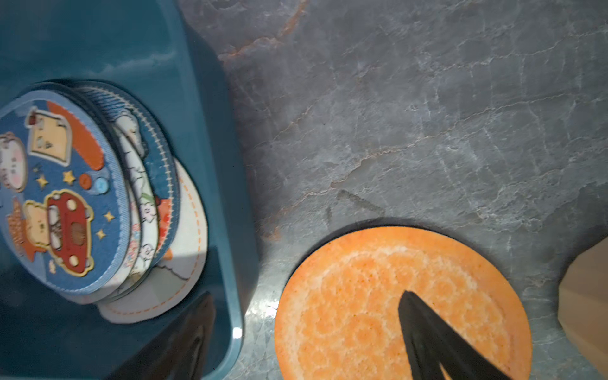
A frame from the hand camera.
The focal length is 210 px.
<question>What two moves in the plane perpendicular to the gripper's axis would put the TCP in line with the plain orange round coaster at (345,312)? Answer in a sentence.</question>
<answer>Aligning the claw with the plain orange round coaster at (345,312) in the gripper's own frame takes 0.04 m to the right and 0.09 m down.</answer>
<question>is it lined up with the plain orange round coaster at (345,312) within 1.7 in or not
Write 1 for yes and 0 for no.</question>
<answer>0</answer>
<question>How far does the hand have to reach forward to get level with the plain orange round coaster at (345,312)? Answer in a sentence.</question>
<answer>Depth-wise, along the approach, the plain orange round coaster at (345,312) lies in front of the fingers by 0.06 m.</answer>
